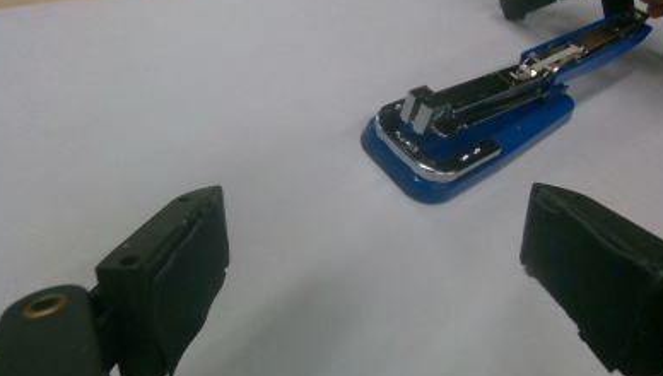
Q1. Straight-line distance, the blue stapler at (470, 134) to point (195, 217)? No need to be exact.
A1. 15 centimetres

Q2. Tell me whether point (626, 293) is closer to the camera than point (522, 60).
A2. yes

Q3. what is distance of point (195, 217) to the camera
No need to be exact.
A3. 8 centimetres

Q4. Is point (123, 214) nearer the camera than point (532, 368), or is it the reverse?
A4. point (532, 368)

